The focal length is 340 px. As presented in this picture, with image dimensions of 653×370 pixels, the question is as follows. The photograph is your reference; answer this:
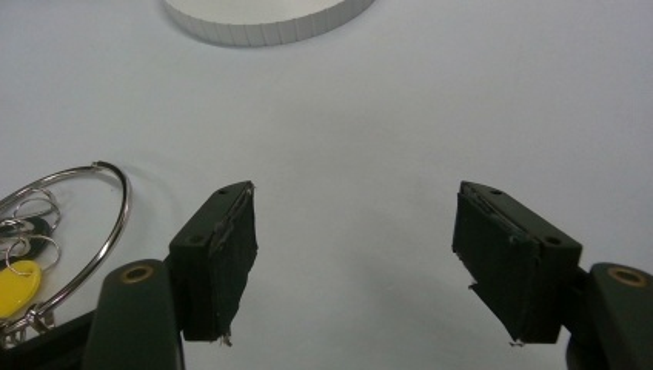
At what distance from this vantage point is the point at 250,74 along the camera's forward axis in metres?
0.199

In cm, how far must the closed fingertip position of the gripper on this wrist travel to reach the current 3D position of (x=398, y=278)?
4.6

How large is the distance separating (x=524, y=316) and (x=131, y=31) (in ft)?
0.890

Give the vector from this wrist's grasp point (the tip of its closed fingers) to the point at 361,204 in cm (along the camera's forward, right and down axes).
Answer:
(4.2, 0.7, 0.2)

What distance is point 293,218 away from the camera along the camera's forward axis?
0.154 metres

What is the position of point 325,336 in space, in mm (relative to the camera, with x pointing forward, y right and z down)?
(129, 0, 59)

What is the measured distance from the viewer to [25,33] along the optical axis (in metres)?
0.237

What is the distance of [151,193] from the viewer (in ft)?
0.542

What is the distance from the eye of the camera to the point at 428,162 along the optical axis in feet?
0.533

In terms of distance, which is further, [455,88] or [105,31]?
[105,31]

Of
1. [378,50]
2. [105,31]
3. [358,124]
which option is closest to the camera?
[358,124]

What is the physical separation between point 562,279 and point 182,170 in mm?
161

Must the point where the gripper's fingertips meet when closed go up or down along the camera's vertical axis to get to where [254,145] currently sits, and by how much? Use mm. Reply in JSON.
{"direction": "up", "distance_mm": 27}

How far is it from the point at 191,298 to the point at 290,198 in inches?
3.65

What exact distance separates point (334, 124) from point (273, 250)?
7.4cm

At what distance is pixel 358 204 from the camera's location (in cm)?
15.5

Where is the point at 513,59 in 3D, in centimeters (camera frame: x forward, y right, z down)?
(19.0, 10.8, -7.2)

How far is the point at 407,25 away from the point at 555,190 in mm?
130

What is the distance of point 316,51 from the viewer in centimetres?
20.5

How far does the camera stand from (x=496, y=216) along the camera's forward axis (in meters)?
0.079

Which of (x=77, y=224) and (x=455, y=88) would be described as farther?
(x=455, y=88)

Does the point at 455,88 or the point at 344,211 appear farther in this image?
the point at 455,88

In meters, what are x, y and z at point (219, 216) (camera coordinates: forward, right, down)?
(0.077, -0.024, 0.007)

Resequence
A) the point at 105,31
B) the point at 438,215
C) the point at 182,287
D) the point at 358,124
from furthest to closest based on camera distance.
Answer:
the point at 105,31 > the point at 358,124 > the point at 438,215 > the point at 182,287

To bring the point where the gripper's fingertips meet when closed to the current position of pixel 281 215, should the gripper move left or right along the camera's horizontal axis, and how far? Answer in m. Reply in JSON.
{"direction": "left", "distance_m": 0.030}

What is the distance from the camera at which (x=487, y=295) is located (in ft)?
0.273

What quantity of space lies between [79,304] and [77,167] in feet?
0.236
